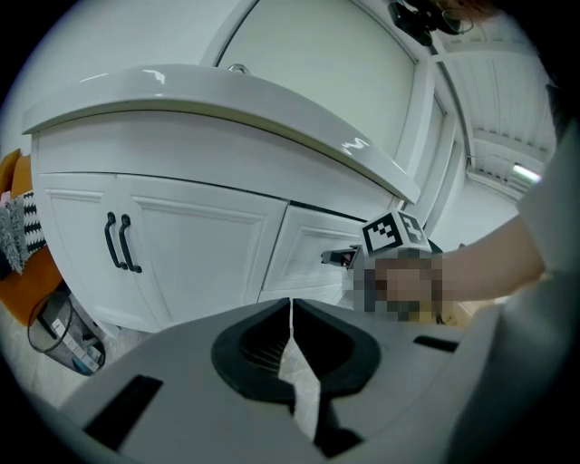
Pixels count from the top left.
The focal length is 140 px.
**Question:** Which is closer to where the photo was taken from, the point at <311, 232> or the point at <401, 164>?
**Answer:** The point at <311, 232>.

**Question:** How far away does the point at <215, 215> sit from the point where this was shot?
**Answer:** 0.205 m.

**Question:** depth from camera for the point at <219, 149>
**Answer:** 0.160 m.

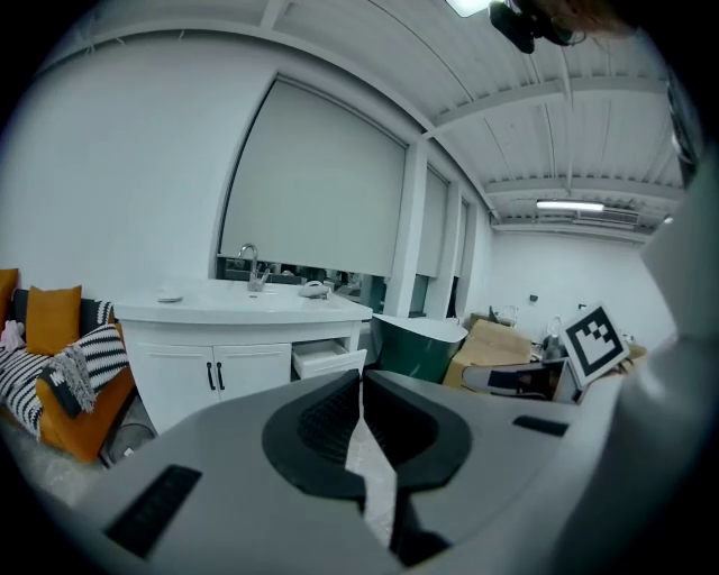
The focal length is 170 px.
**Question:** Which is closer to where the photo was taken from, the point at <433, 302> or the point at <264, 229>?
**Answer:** The point at <264, 229>.

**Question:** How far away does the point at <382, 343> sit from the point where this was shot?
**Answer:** 1.259 m.

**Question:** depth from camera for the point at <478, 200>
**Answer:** 2.699 m.

